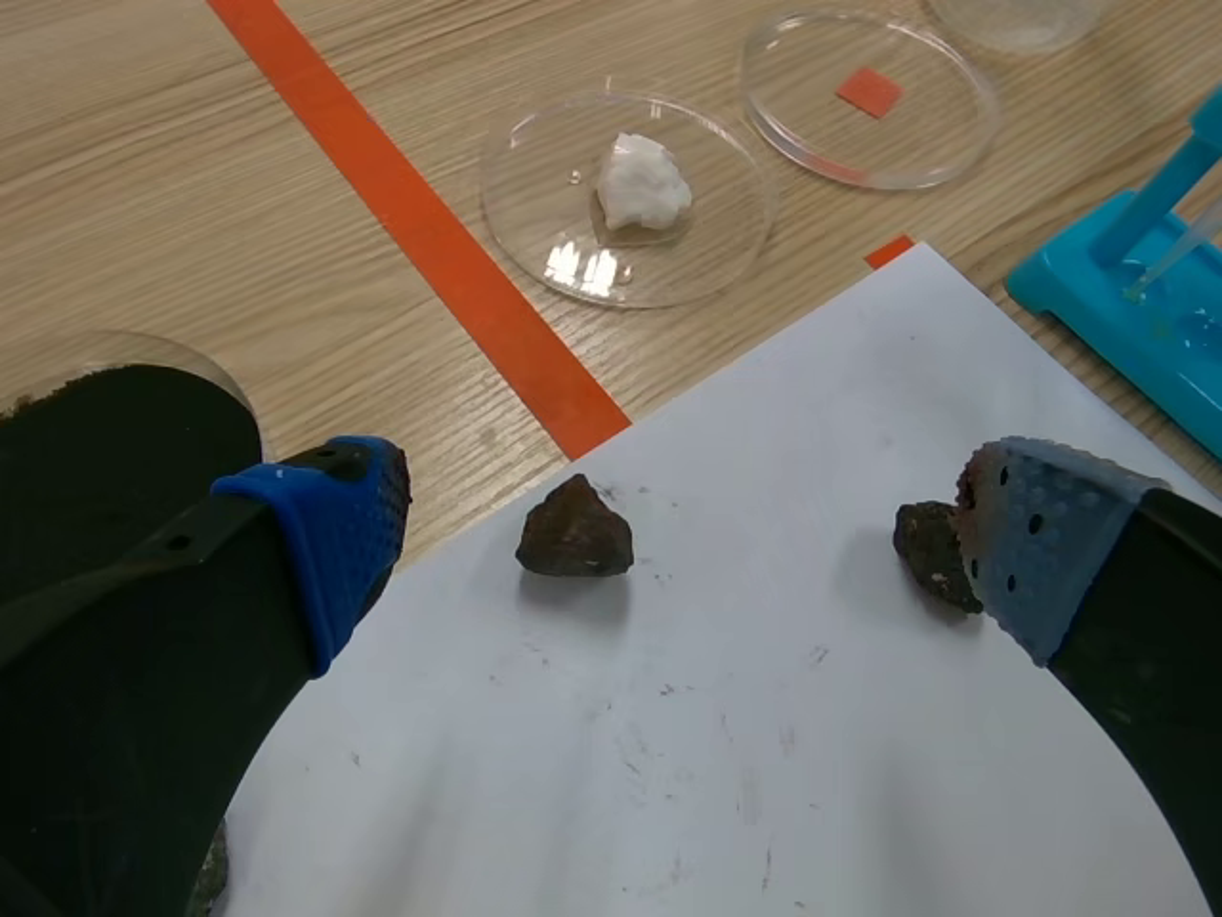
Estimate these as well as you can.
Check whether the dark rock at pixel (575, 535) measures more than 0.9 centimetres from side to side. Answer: Yes.
